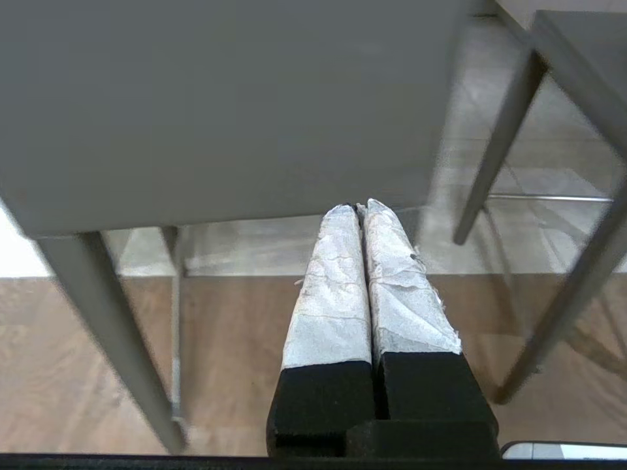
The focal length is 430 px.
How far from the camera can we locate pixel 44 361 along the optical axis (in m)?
0.84

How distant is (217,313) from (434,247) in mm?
546

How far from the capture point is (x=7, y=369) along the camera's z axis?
2.747 ft

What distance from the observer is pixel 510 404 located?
0.78 meters

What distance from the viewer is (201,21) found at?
10.12 inches

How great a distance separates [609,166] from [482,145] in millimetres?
382

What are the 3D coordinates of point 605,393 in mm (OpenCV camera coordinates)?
(563, 306, 793)

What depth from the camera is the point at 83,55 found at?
0.864 ft

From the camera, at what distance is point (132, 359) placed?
50.9cm

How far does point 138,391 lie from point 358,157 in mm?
433

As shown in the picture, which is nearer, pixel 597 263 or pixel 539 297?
pixel 597 263

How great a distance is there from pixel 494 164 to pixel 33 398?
1.01 metres

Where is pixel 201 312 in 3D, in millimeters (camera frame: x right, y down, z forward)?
(-239, 166, 915)

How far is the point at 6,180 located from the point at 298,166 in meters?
0.22

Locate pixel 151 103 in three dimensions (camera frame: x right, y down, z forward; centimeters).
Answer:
(-10.9, -8.9, 29.0)

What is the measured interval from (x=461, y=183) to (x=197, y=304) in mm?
802

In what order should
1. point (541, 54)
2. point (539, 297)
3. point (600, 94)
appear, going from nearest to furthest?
point (600, 94)
point (541, 54)
point (539, 297)

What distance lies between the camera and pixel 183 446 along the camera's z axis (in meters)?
0.73

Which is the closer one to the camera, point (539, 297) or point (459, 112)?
point (539, 297)

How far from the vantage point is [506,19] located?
2050 mm

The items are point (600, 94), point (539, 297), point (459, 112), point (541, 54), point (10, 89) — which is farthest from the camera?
point (459, 112)

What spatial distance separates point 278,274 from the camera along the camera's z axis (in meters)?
0.99

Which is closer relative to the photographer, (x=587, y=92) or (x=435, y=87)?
(x=435, y=87)
